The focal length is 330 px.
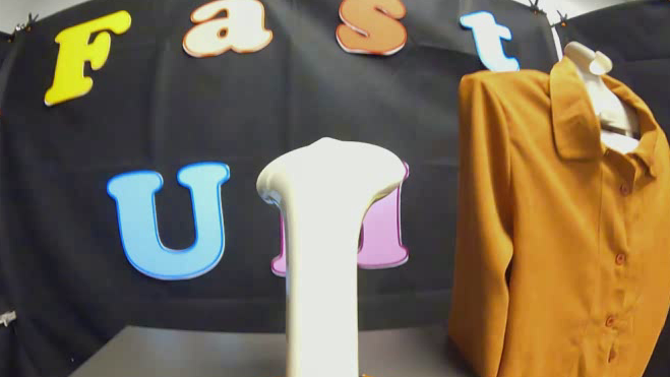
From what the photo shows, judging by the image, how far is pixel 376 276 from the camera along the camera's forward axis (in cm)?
83.1

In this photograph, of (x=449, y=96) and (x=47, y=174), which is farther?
(x=449, y=96)

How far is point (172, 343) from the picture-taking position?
404mm

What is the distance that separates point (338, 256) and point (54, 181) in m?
0.899

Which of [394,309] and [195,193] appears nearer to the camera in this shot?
[195,193]

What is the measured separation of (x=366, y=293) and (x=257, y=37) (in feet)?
2.746

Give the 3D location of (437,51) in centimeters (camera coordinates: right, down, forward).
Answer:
(30.3, -48.5, 89.1)

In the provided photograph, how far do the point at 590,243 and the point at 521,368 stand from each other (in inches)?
7.31

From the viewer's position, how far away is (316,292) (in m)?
0.126

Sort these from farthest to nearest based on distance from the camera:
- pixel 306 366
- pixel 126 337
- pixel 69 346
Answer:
1. pixel 69 346
2. pixel 126 337
3. pixel 306 366

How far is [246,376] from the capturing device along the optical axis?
0.334 meters

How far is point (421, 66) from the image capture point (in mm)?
882

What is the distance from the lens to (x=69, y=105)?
654 mm

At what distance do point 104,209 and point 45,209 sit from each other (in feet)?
0.663

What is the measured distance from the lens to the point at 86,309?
0.665 m

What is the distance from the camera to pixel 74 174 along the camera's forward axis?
666 mm

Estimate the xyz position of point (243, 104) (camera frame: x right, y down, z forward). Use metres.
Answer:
(-0.222, -0.247, 0.786)

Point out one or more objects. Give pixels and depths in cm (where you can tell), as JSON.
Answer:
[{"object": "white mannequin form", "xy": [598, 82]}, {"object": "orange-brown button-front shirt", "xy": [562, 250], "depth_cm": 30.1}, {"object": "white garment steamer", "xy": [323, 291], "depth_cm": 12.7}]
